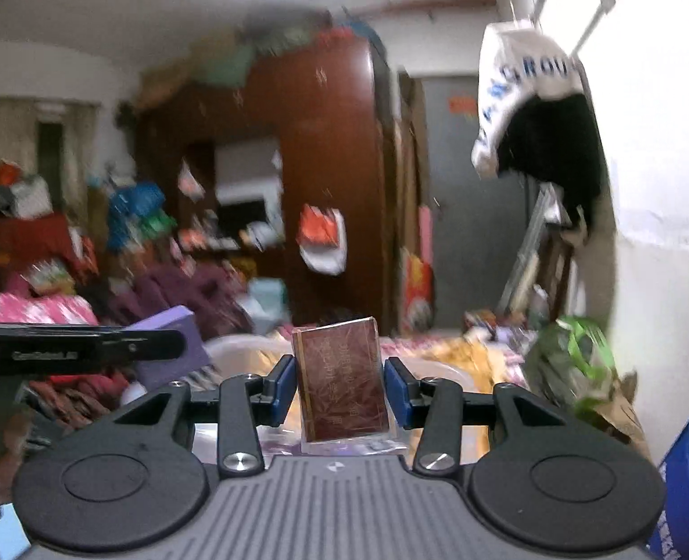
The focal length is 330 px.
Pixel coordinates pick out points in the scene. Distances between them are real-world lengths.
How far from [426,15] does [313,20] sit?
102.0 cm

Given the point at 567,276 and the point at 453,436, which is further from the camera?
the point at 567,276

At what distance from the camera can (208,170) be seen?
3.128 m

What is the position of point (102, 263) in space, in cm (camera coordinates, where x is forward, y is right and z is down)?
(287.2, -257.3, -18.1)

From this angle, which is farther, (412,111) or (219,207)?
(219,207)

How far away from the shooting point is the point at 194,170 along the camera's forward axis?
2.960 m

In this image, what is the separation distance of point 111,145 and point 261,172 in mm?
1997

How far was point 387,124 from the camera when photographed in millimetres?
2382

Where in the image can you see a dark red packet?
(340, 384)

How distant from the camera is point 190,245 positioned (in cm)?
287.8

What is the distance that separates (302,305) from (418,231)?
1.084 m

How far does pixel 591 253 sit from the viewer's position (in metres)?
0.995

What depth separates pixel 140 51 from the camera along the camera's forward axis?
2620 millimetres

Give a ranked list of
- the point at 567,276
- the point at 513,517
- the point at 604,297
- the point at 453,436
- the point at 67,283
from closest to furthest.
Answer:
the point at 513,517 → the point at 453,436 → the point at 604,297 → the point at 567,276 → the point at 67,283

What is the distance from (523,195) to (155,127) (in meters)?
3.503

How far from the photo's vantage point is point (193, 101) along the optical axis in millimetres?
2598

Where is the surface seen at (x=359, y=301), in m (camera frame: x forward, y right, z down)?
(2.456, 0.112, 0.161)

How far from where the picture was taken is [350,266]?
2.431 meters
